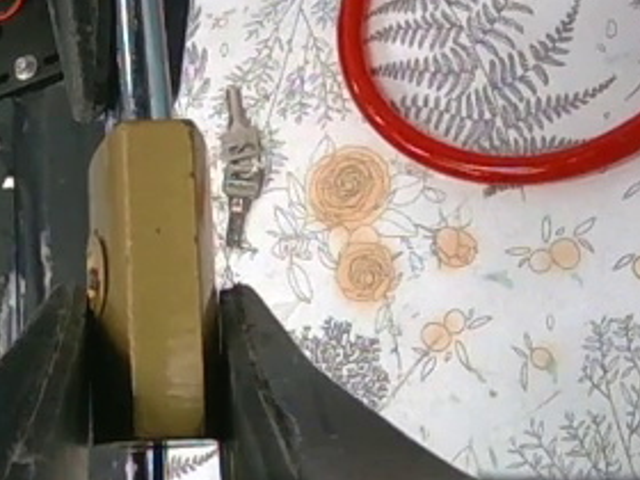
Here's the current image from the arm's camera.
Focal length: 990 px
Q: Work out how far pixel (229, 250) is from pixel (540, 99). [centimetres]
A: 15.3cm
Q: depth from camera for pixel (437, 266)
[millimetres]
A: 431mm
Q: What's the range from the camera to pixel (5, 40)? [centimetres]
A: 55.2cm
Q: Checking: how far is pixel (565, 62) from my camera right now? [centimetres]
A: 43.8cm
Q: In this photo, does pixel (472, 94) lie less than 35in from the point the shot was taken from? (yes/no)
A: yes
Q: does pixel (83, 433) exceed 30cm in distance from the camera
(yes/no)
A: no
